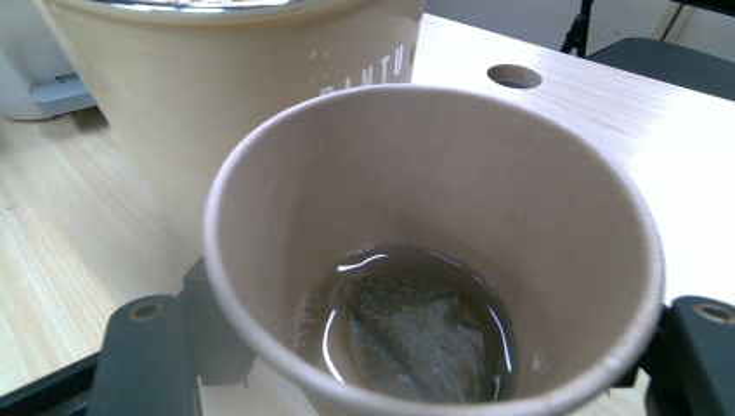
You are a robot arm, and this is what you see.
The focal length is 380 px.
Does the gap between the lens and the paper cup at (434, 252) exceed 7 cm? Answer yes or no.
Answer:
yes
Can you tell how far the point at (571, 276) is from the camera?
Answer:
3.4 in
